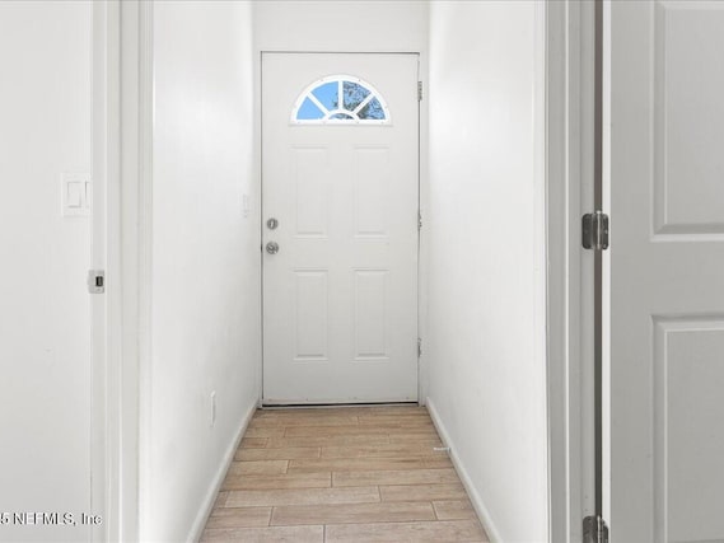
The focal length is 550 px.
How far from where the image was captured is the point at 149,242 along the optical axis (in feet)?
4.53

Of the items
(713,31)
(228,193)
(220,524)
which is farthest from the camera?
(228,193)

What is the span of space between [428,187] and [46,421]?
7.67 feet

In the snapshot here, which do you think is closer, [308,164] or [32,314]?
[32,314]

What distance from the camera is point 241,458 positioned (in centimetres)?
253

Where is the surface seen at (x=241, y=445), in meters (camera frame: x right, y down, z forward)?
(-0.59, 0.86, 2.69)

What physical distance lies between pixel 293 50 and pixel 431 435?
2.33 metres

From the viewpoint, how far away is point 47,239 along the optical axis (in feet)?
5.02

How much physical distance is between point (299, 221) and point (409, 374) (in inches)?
45.1

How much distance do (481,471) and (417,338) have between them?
54.6 inches

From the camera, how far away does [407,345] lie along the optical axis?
333 centimetres

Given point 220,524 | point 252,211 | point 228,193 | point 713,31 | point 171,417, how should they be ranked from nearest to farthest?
point 713,31 → point 171,417 → point 220,524 → point 228,193 → point 252,211

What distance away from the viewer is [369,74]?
3260 millimetres

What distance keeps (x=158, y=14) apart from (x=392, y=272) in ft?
6.91

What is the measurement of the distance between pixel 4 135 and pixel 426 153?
225cm

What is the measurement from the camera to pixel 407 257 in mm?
3317

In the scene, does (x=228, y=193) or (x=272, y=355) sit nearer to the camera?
(x=228, y=193)

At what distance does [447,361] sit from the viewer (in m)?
2.66

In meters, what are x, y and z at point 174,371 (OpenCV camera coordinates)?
(-0.55, 0.30, 1.62)

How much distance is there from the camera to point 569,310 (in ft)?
4.42

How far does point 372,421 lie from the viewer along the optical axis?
3037 mm

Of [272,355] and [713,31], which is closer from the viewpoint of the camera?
[713,31]

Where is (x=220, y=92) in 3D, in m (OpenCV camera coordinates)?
(-0.60, -0.76, 2.32)
